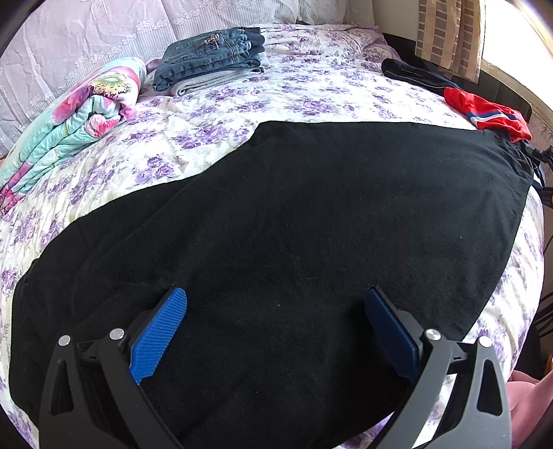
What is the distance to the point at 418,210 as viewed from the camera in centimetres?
14.2

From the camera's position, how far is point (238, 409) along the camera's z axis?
68 millimetres

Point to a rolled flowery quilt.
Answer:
(76, 109)

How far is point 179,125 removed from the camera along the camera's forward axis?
0.869 ft

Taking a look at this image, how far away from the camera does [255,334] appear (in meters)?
0.09

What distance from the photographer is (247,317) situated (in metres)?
0.10

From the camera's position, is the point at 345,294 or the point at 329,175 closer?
the point at 345,294

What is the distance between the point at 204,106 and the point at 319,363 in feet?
1.23

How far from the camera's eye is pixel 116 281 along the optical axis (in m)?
0.10

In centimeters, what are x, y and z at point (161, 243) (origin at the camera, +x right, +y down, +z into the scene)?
(-7.0, 1.1, 11.9)

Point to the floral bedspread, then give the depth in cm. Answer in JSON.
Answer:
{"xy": [277, 91], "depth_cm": 33.0}

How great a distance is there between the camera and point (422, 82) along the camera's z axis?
0.43m

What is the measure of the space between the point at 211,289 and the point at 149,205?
80 mm

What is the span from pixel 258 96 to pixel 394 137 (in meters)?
0.23

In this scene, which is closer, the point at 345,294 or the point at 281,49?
the point at 345,294

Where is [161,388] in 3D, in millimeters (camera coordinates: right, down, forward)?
(-55, 78, 71)

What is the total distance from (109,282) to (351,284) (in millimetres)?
142

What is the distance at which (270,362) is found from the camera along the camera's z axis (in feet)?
0.28

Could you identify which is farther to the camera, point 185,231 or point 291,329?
point 185,231
